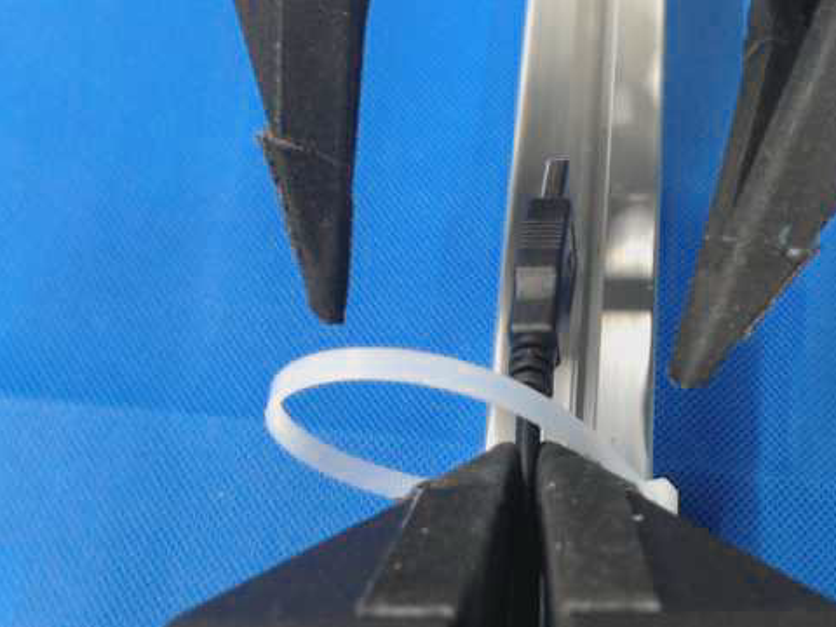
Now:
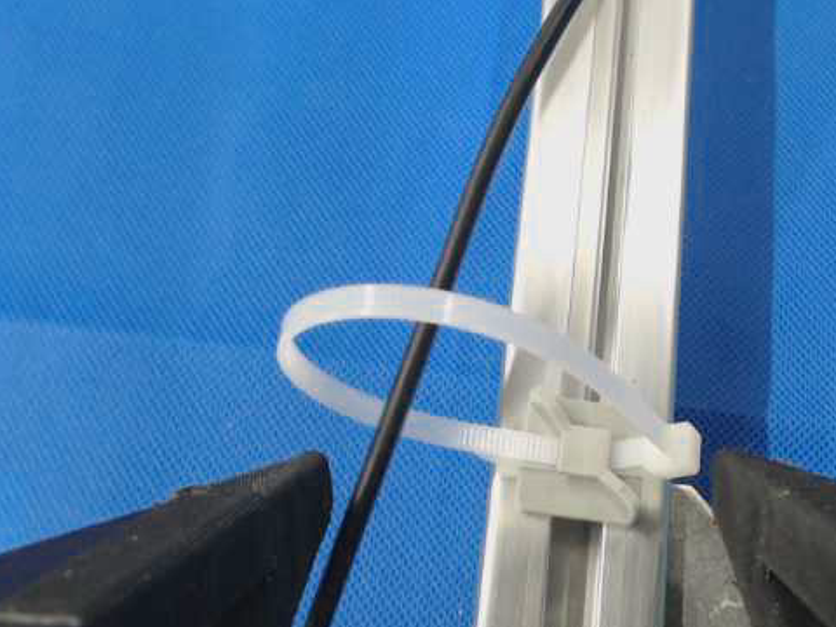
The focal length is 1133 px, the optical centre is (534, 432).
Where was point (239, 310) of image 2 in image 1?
[231, 383]
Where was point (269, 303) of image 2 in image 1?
[260, 376]
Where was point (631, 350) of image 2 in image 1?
[609, 415]
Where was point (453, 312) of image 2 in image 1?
[436, 373]
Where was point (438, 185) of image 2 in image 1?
[422, 260]
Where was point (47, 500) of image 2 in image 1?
[43, 571]
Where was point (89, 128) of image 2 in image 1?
[86, 212]
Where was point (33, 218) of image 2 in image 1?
[31, 299]
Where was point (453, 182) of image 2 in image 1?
[437, 256]
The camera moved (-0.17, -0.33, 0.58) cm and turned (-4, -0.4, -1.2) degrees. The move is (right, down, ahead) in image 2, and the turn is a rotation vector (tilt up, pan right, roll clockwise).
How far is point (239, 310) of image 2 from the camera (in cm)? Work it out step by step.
Same point in image 1: (231, 383)
Lens distortion: small
With the camera's turn undone = (231, 383) rotated by (4, 0.4, 1.2) degrees = (240, 297)
Disparity in y = 297 - 310 = -13 px
Pixels from centre = 297 - 432 = -135 px
Depth = (focal length * move down - pixels from centre * move ahead) / disparity = (1133 * (-0.33) - (-135) * 0.58) / (-13) = (-373.89 - (-78.3)) / (-13) = -295.59 / (-13) = 22.7 cm
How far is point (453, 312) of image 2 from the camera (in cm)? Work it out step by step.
Same point in image 1: (436, 373)
Lens distortion: small
With the camera's turn undone = (436, 373) rotated by (4, 0.4, 1.2) degrees = (445, 291)
Disparity in y = 291 - 312 = -21 px
Pixels from centre = 291 - 432 = -141 px
Depth = (focal length * move down - pixels from centre * move ahead) / disparity = (1133 * (-0.33) - (-141) * 0.58) / (-21) = (-373.89 - (-81.78)) / (-21) = -292.11 / (-21) = 13.9 cm
